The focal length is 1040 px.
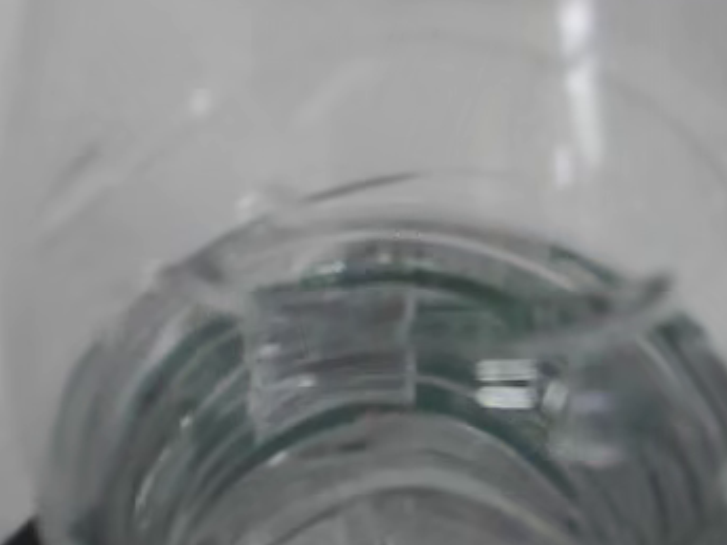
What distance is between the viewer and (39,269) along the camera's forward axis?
232 mm

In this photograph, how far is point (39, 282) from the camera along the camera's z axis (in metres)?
0.23

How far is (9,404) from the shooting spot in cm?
19.2

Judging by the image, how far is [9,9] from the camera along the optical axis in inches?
12.51
